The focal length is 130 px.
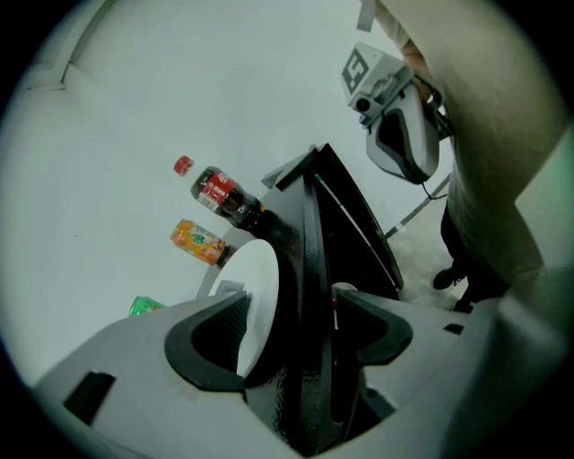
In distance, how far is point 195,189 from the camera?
166 millimetres

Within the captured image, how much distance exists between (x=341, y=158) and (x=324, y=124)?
6.83 inches

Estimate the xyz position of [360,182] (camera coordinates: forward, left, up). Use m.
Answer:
(0.655, -0.380, 0.241)

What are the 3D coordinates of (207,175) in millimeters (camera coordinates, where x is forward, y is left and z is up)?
(168, 116, 74)

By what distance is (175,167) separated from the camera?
156 millimetres

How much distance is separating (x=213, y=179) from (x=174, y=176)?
516 mm

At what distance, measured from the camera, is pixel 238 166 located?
1.718 feet

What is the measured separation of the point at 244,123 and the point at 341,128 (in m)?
0.41

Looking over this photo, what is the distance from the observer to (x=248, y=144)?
48.7cm

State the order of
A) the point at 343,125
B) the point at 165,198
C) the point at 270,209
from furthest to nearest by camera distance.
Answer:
the point at 343,125 → the point at 165,198 → the point at 270,209

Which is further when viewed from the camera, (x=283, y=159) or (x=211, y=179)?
(x=283, y=159)

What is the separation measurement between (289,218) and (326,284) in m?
0.08

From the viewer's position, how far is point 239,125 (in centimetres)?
43.9

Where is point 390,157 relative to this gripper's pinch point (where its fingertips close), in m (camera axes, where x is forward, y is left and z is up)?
(-0.008, -0.087, 0.120)

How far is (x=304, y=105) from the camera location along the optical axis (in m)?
0.43

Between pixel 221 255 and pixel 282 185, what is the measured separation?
0.640 ft

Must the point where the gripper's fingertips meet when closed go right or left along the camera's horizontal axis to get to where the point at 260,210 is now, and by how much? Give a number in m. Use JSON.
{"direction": "left", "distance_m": 0.057}

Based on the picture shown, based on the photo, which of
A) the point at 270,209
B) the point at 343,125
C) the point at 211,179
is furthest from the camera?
the point at 343,125

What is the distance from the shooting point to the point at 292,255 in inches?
4.98

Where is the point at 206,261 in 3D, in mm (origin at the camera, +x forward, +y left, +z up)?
(261, 178, -73)

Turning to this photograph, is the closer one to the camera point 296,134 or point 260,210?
point 260,210

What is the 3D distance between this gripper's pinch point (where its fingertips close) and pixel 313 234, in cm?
5.3

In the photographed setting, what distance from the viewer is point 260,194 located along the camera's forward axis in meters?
0.61

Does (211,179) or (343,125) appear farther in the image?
(343,125)

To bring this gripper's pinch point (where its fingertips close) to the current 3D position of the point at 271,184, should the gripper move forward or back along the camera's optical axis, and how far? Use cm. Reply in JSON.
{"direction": "forward", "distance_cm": 41.1}

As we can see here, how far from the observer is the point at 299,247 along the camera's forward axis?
123 millimetres

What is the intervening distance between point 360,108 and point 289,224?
0.17m
